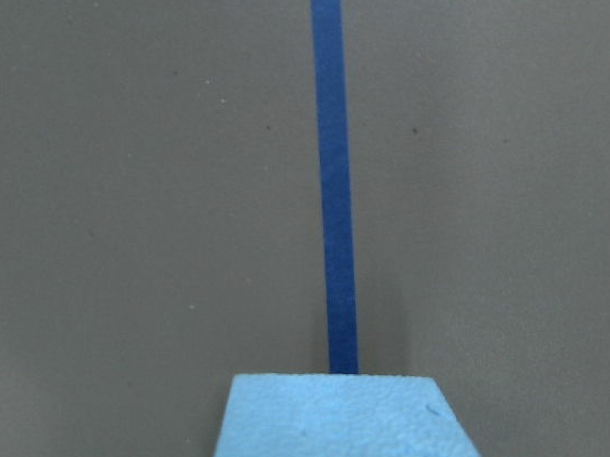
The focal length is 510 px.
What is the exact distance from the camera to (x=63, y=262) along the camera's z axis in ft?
0.57

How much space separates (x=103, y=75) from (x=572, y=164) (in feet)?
0.53

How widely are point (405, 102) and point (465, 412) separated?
10.9 centimetres

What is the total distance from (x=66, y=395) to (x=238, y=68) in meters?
0.13

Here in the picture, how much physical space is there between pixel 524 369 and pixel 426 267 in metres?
0.05

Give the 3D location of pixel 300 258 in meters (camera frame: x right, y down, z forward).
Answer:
(-0.002, 0.010, 0.175)

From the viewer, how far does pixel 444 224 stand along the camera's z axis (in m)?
0.17

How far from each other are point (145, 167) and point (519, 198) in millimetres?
127

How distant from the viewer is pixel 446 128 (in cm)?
17.2

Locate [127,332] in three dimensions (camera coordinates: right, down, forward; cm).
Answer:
(-6.2, 3.6, 17.7)

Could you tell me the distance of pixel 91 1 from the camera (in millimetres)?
167

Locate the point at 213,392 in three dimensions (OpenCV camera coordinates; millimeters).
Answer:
(-32, 57, 179)

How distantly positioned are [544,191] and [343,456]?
0.373 ft

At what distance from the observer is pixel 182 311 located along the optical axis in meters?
0.18

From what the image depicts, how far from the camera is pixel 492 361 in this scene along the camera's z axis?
179mm

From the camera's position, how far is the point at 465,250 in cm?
17.5

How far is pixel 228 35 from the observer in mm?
168

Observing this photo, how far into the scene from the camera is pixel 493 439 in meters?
0.18
